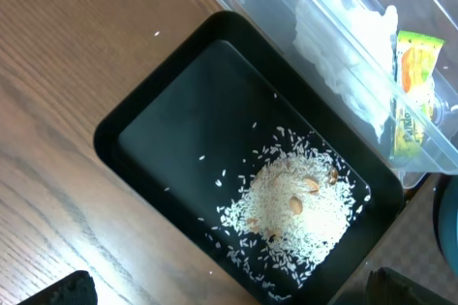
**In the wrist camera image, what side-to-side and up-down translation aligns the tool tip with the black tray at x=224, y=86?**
left: 0.2 inches, then up: 0.4 inches

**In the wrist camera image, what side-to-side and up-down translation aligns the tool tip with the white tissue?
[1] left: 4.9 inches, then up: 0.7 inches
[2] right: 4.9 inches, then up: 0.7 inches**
2

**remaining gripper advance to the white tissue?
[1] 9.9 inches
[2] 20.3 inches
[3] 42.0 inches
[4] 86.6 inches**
1

